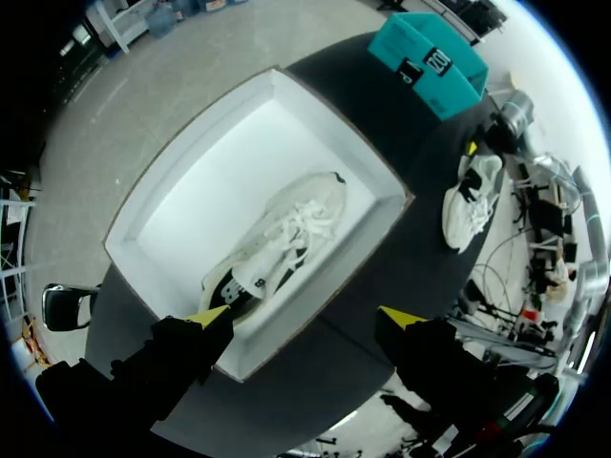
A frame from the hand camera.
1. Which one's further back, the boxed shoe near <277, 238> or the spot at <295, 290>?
The spot at <295, 290>.
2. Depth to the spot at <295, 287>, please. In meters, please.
Around 0.337 meters.
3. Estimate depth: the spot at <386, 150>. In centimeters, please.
Around 36.4 centimeters.
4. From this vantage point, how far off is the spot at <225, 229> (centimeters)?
Around 31.3 centimeters.
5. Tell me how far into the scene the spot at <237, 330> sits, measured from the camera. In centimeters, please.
Around 31.8 centimeters.
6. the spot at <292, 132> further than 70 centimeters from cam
No.
